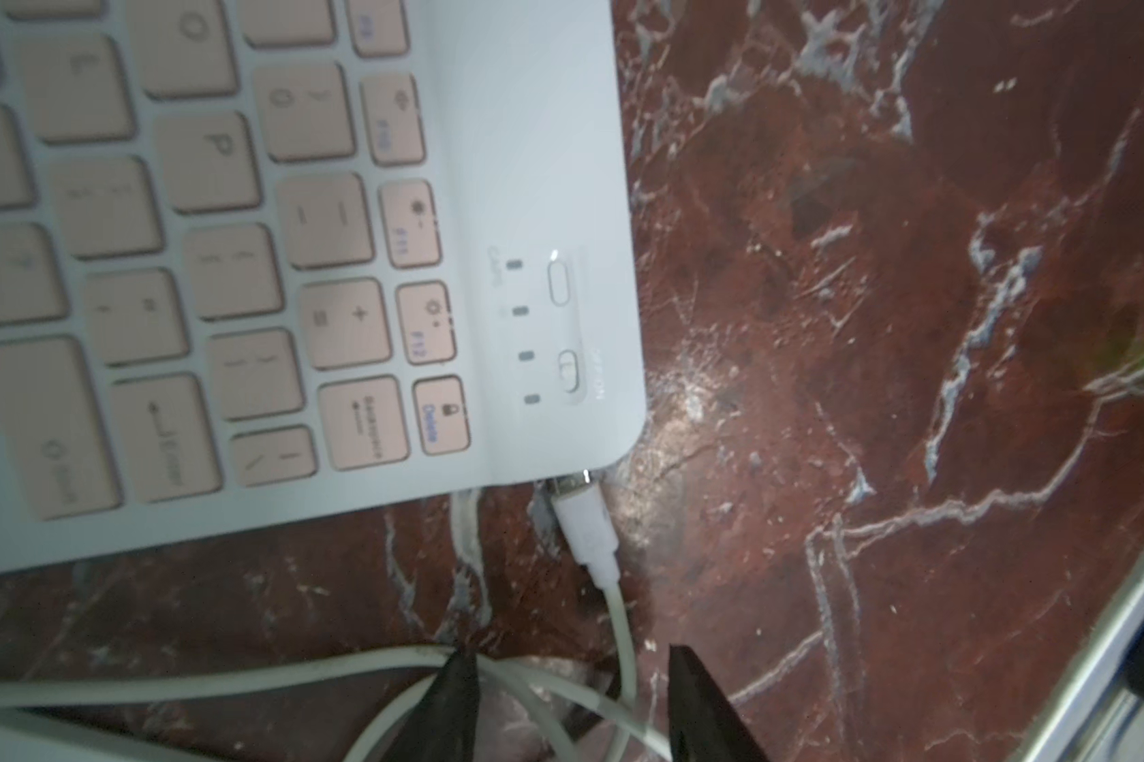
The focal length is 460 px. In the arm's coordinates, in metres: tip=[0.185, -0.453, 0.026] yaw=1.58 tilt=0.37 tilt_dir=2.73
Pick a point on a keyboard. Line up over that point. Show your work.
Keyboard: at (279, 282)
Where the gripper would land: (563, 633)
Offset right in the image ≈ -0.051 m
Offset up in the image ≈ 0.073 m
Image right, in the arm's axes = (cos(yaw), sin(yaw)) = (cos(1.58), sin(1.58)) = (-0.009, 1.000)
Image up, in the arm's axes = (-sin(yaw), cos(yaw)) = (-1.000, -0.009)
Move = offset right * image right + offset up * image up = -0.051 * (-0.009, 1.000) + 0.073 * (-1.000, -0.009) = (-0.073, -0.052) m
Target = tip + move = (0.185, -0.453) + (-0.073, -0.052) = (0.112, -0.505) m
Length of the move = sqrt((-0.073)^2 + (-0.052)^2) = 0.090 m
Lined up before moving (within 0.02 m)? 0.090 >= 0.02, so no
